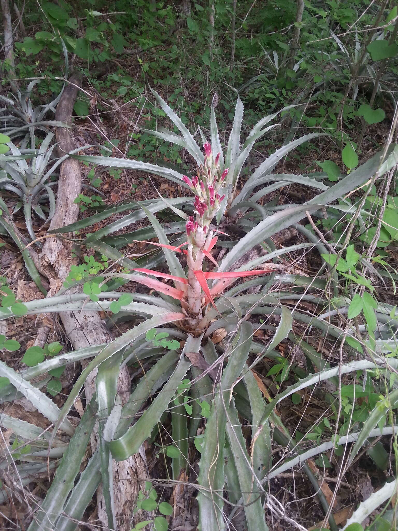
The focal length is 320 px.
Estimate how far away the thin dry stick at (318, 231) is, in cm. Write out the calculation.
Endpoints: (305, 211), (335, 254)
True size: about 24.1 cm
Size in pixels = sqrt((335 - 305)^2 + (254 - 211)^2) = 52 px
Depth = focal length * true size / size in pixels = 320 * 24.1 / 52 = 148.3 cm
